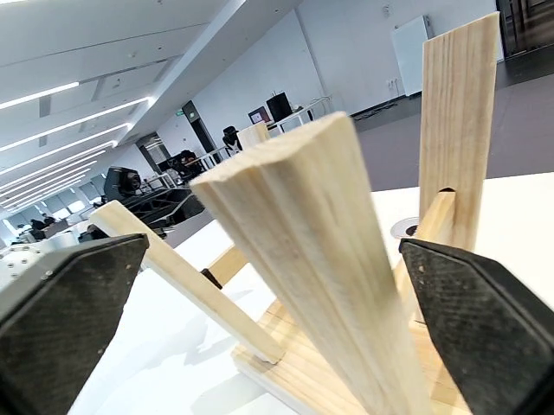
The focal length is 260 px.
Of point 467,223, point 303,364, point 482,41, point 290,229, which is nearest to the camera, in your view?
point 290,229

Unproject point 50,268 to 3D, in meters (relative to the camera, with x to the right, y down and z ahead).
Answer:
(-0.053, 0.011, 0.062)

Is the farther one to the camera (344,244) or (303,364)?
(303,364)

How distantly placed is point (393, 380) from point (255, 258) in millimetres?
71

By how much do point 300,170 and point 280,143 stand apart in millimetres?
13

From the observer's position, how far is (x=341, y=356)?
94 millimetres

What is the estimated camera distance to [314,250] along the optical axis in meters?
0.066

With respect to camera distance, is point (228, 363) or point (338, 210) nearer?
point (338, 210)

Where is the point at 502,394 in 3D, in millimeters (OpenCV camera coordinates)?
(48, 36, 54)

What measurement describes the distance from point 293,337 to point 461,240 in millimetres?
155

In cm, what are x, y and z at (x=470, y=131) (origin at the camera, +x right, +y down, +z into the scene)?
(9.4, -4.4, 12.6)

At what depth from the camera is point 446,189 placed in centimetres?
14.8

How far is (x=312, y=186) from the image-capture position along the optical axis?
0.192 feet

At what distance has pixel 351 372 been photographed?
0.099m

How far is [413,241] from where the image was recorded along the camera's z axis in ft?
0.296

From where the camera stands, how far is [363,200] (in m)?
0.072

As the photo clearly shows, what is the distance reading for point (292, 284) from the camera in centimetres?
7.8

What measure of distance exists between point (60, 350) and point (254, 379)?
7.99 inches

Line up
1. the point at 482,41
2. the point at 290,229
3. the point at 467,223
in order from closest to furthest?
the point at 290,229 < the point at 482,41 < the point at 467,223

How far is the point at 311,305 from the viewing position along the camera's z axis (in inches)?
3.19

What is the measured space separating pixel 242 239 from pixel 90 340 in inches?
1.89

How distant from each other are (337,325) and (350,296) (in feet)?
0.048
